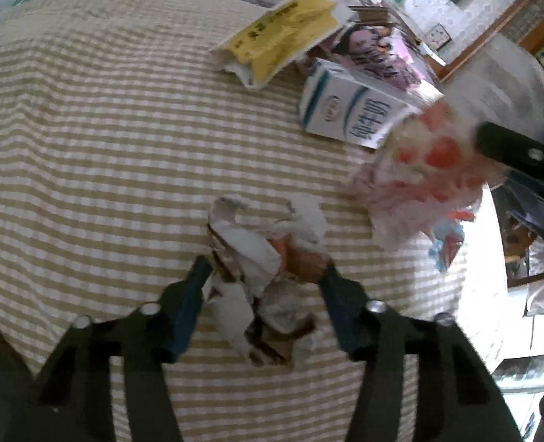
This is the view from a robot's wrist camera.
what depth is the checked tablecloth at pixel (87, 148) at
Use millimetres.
123 millimetres.

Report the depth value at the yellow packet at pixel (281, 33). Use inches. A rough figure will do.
6 inches.

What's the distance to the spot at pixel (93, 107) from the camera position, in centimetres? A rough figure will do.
13 centimetres.

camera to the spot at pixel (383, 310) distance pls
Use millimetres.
79 millimetres.

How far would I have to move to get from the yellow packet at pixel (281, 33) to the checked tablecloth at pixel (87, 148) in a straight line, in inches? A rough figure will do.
6 inches.

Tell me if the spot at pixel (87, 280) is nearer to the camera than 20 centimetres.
Yes.

